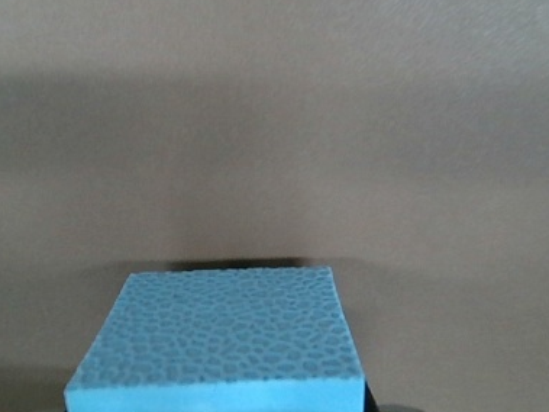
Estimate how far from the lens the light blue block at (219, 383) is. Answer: Approximately 10.7 centimetres.
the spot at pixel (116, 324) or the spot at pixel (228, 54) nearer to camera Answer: The spot at pixel (116, 324).
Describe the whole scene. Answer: A light blue, block-shaped piece with a pebbled pattern sits at the bottom of the view, with small dark parts beside it. Behind it is a plain grey-brown surface with soft shadows. Nothing else is clearly visible.
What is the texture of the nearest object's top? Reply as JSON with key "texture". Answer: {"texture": "pebbled"}
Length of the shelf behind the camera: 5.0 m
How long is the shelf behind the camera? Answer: 5.0 m
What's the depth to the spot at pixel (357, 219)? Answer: Approximately 18.0 centimetres.
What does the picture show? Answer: A light blue, block-like object with a patterned top is seen close up against a plain grey-brown surface.
